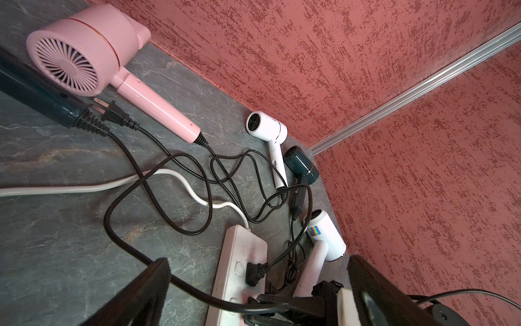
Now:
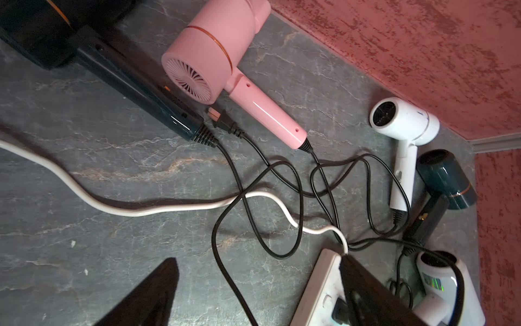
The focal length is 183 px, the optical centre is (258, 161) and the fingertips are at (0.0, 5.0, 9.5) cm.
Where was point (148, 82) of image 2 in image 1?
[10, 59]
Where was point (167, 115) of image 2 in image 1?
[37, 93]
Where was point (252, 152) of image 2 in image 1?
[151, 146]
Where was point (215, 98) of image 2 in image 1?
[102, 88]
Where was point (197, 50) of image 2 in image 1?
[81, 35]
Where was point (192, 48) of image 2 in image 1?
[75, 32]
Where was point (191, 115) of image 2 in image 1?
[72, 98]
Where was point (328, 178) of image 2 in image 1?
[226, 169]
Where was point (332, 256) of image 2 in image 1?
[235, 227]
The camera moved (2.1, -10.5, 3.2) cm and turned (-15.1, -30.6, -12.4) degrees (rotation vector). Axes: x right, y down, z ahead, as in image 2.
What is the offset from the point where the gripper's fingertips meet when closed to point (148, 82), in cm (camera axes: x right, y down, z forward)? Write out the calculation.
Same point in image 1: (10, 59)
Lens distortion: small
With the camera's turn undone = (10, 59) rotated by (15.1, 30.6, 12.4) degrees = (182, 8)
Disparity in y = 8 − 82 = -74 px
Pixels from centre = 8 − 161 = -153 px
Depth = (focal length × move down − pixels from centre × move ahead) / disparity = (183 × (-10.5) − (-153) × 3.2) / (-74) = (-1921.5 − (-489.6)) / (-74) = -1431.9 / (-74) = 19.4 cm
Right of the camera ≈ -11.7 cm
Down from the camera ≈ -7.8 cm
Offset = (right, down, depth) − fingertips = (-11.7, -7.8, 19.4) − (0.0, 5.0, 9.5) = (-11.7, -12.8, 9.9) cm
Between the fingers? no
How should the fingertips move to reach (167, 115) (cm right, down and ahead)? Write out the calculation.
Same point in image 1: (37, 93)
Lens distortion: small
With the camera's turn undone = (37, 93) rotated by (15.1, 30.6, 12.4) degrees = (196, 38)
Disparity in y = 38 − 115 = -77 px
Pixels from centre = 38 − 161 = -123 px
Depth = (focal length × move down − pixels from centre × move ahead) / disparity = (183 × (-10.5) − (-123) × 3.2) / (-77) = (-1921.5 − (-393.6)) / (-77) = -1527.9 / (-77) = 19.8 cm
Right of the camera ≈ -9.9 cm
Down from the camera ≈ -4.7 cm
Offset = (right, down, depth) − fingertips = (-9.9, -4.7, 19.8) − (0.0, 5.0, 9.5) = (-9.9, -9.7, 10.3) cm
Between the fingers? no
